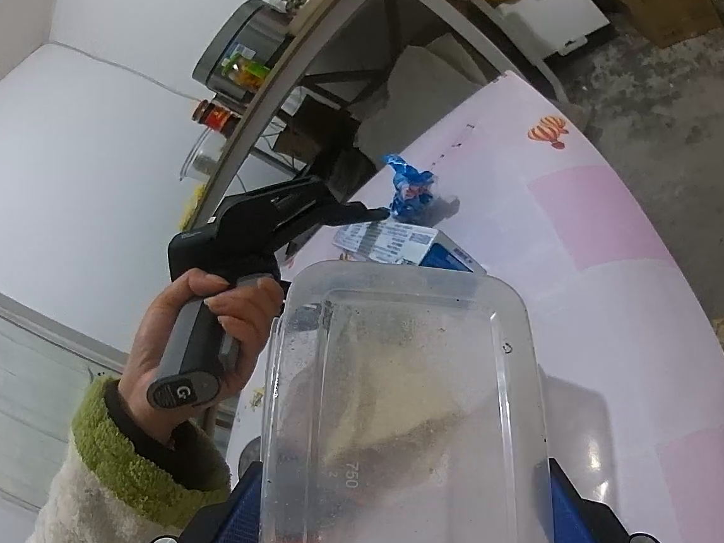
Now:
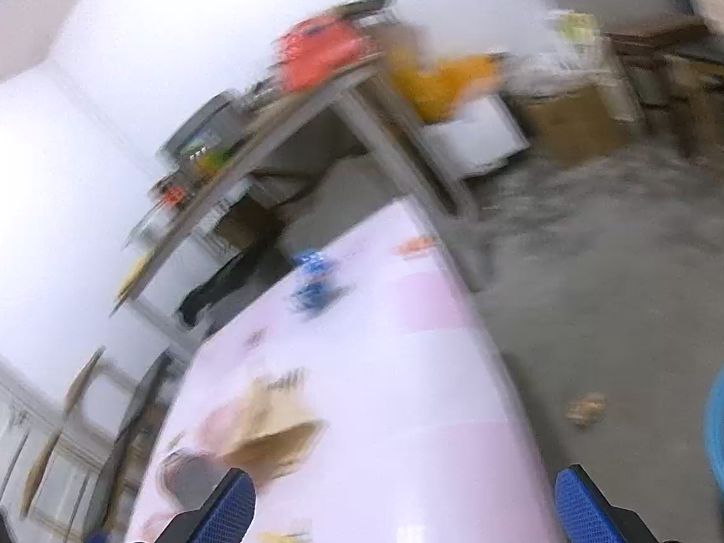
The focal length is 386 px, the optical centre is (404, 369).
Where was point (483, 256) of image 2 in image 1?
hidden
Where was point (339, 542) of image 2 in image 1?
out of view
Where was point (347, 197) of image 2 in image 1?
[420, 87]
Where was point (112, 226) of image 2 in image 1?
[164, 165]
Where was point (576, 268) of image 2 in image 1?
[697, 158]
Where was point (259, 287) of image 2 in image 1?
[337, 197]
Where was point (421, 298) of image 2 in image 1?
[589, 209]
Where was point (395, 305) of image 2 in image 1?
[551, 218]
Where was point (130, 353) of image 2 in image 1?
hidden
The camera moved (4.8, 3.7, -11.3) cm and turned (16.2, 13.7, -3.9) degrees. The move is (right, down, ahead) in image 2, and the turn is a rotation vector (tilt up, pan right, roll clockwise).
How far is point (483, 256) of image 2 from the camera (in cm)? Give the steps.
In image 1: hidden, so can't triangulate
Depth ≈ 114.2 cm
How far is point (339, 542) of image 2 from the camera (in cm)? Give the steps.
In image 1: out of view, so can't triangulate
Depth ≈ 22.4 cm
